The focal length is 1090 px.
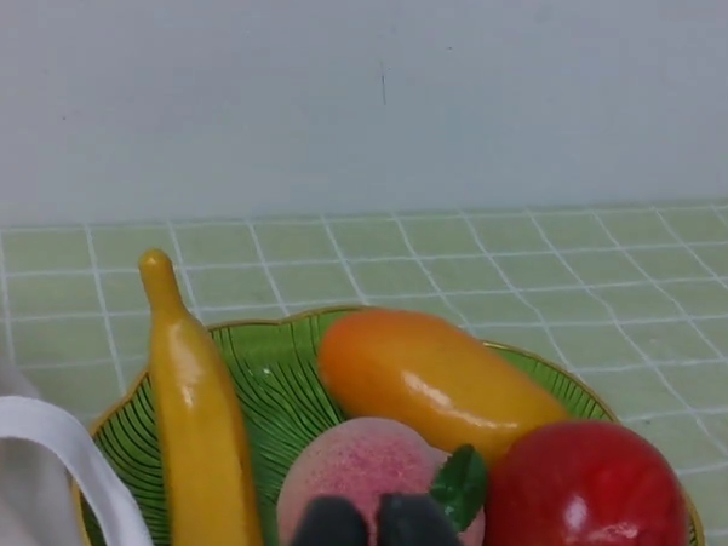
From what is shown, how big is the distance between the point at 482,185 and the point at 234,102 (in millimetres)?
178

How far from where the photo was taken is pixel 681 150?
740mm

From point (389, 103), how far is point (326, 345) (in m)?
0.198

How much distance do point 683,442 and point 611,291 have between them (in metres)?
0.133

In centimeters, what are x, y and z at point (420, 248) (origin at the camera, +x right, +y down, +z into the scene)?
(3.4, -1.5, 66.0)

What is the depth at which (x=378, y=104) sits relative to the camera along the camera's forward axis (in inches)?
25.33

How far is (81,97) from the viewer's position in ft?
1.909

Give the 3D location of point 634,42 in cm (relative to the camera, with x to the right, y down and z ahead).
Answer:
(16.4, -14.0, 67.4)

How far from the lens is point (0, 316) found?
54.0cm

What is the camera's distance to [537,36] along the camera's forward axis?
650 millimetres

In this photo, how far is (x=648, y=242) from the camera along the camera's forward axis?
0.713 m

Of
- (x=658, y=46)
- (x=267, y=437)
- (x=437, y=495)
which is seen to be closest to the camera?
(x=437, y=495)

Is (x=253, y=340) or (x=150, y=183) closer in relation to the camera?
(x=253, y=340)

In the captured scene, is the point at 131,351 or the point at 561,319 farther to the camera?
the point at 561,319

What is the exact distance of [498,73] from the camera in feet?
2.154

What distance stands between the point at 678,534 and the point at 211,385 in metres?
0.186

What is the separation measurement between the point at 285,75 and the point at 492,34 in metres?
0.124

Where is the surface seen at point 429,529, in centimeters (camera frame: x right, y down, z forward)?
(0.6, 2.5, 10.4)

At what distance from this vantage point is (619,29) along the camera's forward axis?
664mm

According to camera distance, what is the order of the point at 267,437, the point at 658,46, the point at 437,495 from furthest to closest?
the point at 658,46 > the point at 267,437 > the point at 437,495

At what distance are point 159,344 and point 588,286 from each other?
1.011 feet

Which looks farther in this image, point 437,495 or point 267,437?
point 267,437

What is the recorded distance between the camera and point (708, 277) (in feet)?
2.261
